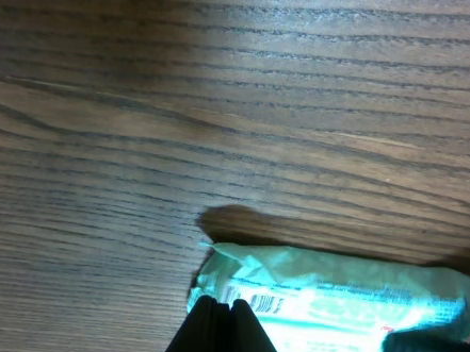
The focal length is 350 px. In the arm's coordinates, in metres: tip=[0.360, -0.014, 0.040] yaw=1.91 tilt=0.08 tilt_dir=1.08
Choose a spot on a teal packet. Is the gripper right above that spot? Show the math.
Teal packet: pixel (331, 301)
Spot straight below the gripper: (214, 216)
Offset right in the image ≈ 0.047 m
Offset up in the image ≈ -0.029 m
Image right, in the arm's axes = (cos(yaw), sin(yaw)) = (cos(1.91), sin(1.91)) = (-0.333, 0.943)
Image up, in the arm's axes = (-sin(yaw), cos(yaw)) = (-0.943, -0.333)
Move = offset right * image right + offset up * image up = 0.047 * (-0.333, 0.943) + (-0.029) * (-0.943, -0.333) = (0.012, 0.054) m
Goal = tip + move = (0.360, -0.014) + (0.012, 0.054) = (0.372, 0.040) m
Length of the move = sqrt(0.012^2 + 0.054^2) = 0.055 m
Lined up (within 0.02 m)? 0.055 >= 0.02, so no
